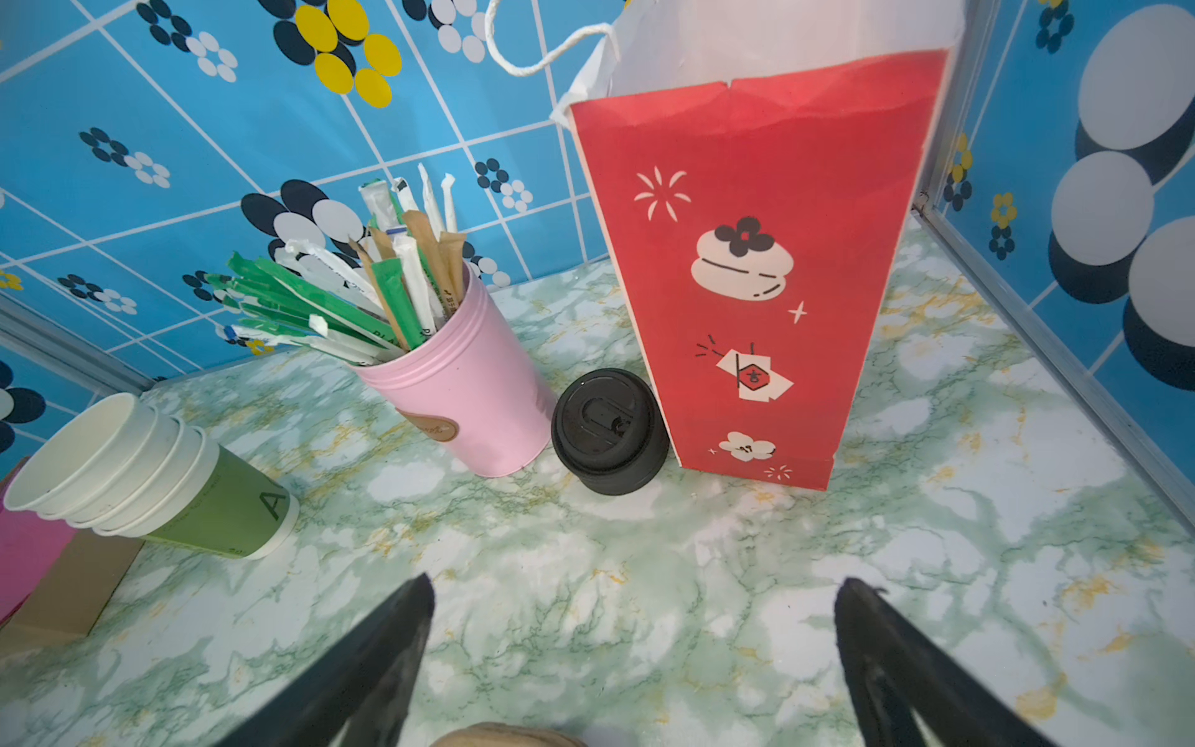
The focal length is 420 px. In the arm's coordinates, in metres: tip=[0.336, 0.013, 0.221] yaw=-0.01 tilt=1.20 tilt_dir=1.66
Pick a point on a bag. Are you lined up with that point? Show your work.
Bag: at (749, 117)
Spot straight below the gripper: (706, 703)
Gap right in the picture ≈ 0.051 m
Gap up in the picture ≈ 0.115 m
Picture right, in the arm's axes = (cos(yaw), sin(yaw)) = (cos(-0.01), sin(-0.01)) = (1.000, -0.010)
Picture up, in the arm's axes = (-sin(yaw), cos(yaw)) = (0.010, 1.000)
Move = gap right · picture right + gap up · picture up = 0.051 · (1.000, -0.010) + 0.115 · (0.010, 1.000) = (0.052, 0.114) m
Target = tip + move = (0.336, 0.013) + (0.052, 0.114) = (0.388, 0.127) m
Distance to move = √(0.052² + 0.114²) = 0.125 m
Lined up (within 0.02 m)? 0.125 ≥ 0.02, so no
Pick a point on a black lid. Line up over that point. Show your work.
Black lid: at (607, 421)
Spot straight below the gripper: (706, 703)
Gap right in the picture ≈ -0.050 m
Gap up in the picture ≈ 0.159 m
Picture right, in the arm's axes = (cos(yaw), sin(yaw)) = (cos(-0.01), sin(-0.01)) = (1.000, -0.010)
Picture up, in the arm's axes = (-sin(yaw), cos(yaw)) = (0.010, 1.000)
Move = gap right · picture right + gap up · picture up = -0.050 · (1.000, -0.010) + 0.159 · (0.010, 1.000) = (-0.048, 0.160) m
Target = tip + move = (0.336, 0.013) + (-0.048, 0.160) = (0.288, 0.173) m
Distance to move = √((-0.048)² + 0.160²) = 0.167 m
Lined up to begin with (within 0.02 m)? 0.167 ≥ 0.02, so no
